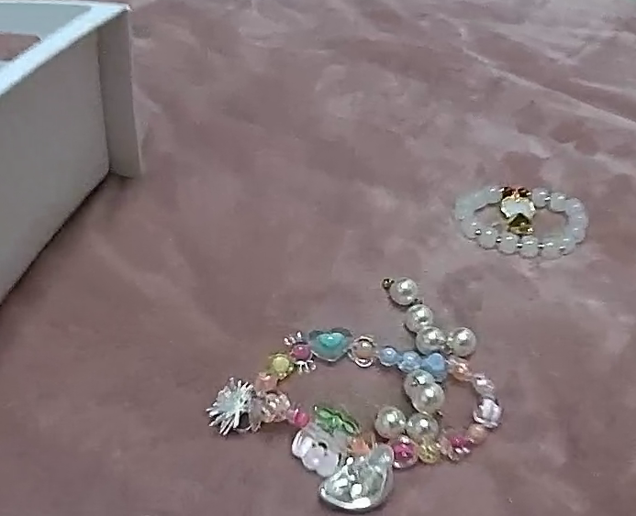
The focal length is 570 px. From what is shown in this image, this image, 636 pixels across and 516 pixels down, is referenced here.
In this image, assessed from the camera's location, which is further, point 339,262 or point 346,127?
point 346,127

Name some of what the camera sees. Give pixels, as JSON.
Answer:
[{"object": "white bead bracelet", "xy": [521, 219]}]

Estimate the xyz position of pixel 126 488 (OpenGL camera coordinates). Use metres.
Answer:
(-0.068, -0.075, -0.173)

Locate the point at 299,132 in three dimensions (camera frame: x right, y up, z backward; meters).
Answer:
(-0.012, 0.073, -0.321)

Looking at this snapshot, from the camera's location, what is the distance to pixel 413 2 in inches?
20.29

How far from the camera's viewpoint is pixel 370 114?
33.9 centimetres

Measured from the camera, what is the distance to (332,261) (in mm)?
246

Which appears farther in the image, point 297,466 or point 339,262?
point 339,262

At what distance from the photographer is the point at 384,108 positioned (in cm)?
34.5

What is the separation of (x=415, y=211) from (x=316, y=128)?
87 mm

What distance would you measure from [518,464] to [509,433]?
0.013 m

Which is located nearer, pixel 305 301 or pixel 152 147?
pixel 305 301

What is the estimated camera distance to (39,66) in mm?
193

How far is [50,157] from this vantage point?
23.4 cm

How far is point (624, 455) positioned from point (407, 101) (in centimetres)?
25.6

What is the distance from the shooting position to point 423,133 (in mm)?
327

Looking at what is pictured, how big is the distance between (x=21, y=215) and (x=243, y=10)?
0.992 feet

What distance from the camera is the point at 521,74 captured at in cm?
41.1
